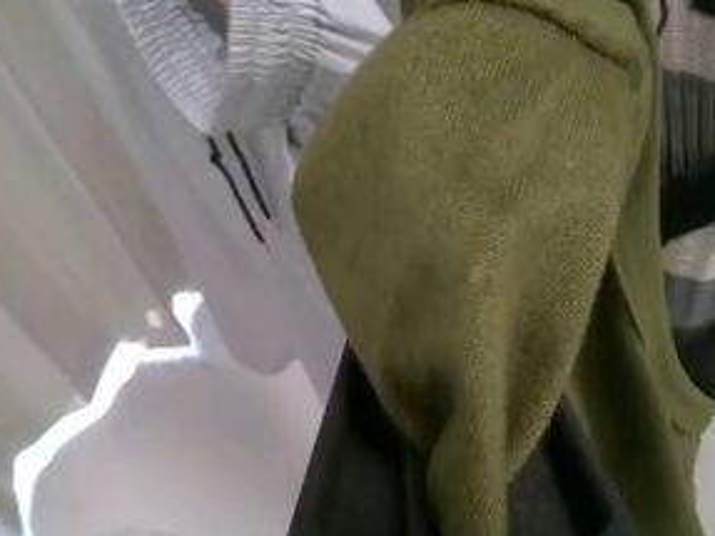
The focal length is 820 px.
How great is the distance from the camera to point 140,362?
1.51 m

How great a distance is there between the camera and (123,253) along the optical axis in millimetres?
1403

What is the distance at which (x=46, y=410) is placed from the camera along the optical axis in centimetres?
139.1

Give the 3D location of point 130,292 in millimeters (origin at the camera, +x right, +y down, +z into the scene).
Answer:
(-403, 47, 1446)

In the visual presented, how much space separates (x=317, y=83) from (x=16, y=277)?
3.196 feet

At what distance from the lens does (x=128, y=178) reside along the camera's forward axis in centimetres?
134.6

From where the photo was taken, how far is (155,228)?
1.43 m

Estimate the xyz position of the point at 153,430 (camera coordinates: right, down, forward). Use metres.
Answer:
(-0.359, 0.288, 1.417)

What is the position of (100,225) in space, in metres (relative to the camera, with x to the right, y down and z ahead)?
(-0.421, -0.067, 1.340)

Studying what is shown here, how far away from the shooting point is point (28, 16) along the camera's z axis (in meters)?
1.12

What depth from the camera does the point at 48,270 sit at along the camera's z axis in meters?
1.29

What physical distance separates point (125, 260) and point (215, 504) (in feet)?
1.47

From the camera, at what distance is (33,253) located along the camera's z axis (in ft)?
4.12

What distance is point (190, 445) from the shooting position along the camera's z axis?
1.38m
